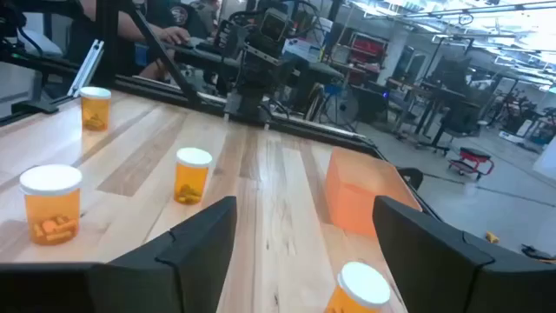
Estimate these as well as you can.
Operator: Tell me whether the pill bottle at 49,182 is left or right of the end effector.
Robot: Left.
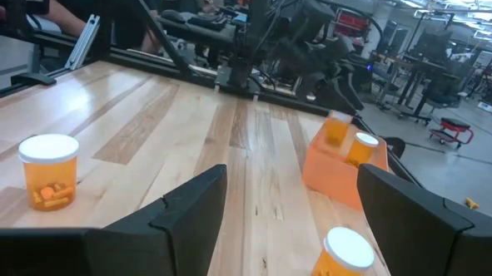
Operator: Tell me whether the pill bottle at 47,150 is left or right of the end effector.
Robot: Left.
